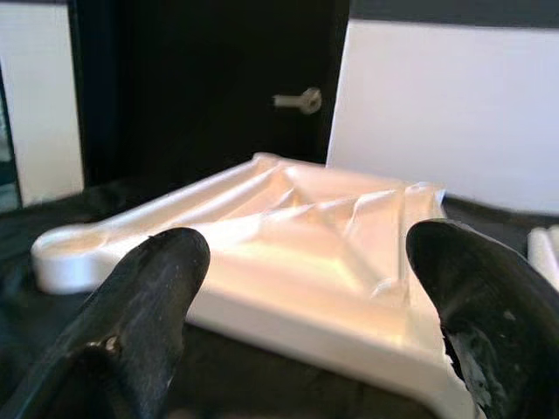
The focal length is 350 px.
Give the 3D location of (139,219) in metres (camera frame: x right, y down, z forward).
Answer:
(-0.119, 0.015, 0.295)

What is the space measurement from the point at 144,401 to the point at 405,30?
87.5 centimetres

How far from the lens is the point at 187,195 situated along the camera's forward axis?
1.128 feet

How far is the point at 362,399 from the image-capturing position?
0.190 meters

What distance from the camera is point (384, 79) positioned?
801mm

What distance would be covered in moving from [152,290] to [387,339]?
0.579ft

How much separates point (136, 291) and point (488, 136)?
2.828 feet

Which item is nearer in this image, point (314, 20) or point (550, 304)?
point (550, 304)

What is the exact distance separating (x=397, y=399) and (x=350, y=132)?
2.353ft

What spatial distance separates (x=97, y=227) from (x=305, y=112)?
26.18 inches

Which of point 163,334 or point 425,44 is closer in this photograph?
point 163,334

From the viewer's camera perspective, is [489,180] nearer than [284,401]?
No

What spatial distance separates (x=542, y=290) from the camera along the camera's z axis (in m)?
0.063

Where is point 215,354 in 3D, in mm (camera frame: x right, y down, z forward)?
(-39, 93, 211)

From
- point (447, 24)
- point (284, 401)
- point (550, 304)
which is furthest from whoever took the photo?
point (447, 24)

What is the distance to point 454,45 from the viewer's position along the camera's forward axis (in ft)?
2.468

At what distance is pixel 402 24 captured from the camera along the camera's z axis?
0.772 metres

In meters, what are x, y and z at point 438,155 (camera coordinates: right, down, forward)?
(0.361, -0.104, 0.794)

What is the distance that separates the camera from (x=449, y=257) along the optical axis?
0.271 ft

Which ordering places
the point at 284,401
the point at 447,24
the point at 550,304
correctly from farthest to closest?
the point at 447,24 > the point at 284,401 > the point at 550,304

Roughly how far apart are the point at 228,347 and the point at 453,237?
173 mm

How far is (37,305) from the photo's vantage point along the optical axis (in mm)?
243

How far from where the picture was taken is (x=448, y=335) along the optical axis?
0.270 ft
